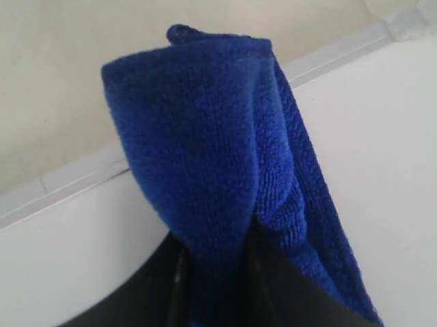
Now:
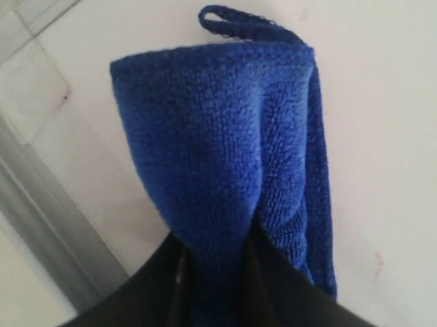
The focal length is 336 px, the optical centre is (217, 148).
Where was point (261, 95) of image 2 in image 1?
moved
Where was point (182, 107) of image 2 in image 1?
moved
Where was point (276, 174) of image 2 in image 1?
moved
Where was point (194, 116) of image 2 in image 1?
moved
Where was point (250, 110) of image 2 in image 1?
moved
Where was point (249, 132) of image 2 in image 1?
moved
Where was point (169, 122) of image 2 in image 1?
moved
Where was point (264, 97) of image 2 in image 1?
moved
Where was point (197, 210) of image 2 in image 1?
moved
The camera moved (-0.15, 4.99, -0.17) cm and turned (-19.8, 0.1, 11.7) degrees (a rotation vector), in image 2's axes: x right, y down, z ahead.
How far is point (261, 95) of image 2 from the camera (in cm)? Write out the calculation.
In image 1: it moved, so can't triangulate
Estimated depth ~ 9.4 cm
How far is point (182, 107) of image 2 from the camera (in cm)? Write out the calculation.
In image 1: it moved, so can't triangulate
Estimated depth ~ 8.2 cm
